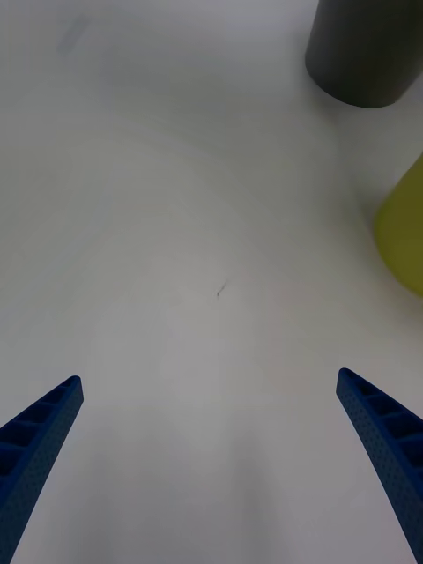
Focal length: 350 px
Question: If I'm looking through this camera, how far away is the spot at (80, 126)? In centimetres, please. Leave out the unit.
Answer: 41.0

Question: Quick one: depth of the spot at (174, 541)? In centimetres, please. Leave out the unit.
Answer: 26.4

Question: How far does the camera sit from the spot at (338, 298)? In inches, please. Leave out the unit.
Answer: 14.5

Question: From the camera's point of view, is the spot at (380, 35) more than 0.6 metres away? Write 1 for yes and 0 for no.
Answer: 0

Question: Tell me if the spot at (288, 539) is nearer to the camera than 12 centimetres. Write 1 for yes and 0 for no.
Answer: 0

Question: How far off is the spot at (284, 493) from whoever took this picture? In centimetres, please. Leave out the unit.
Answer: 28.7

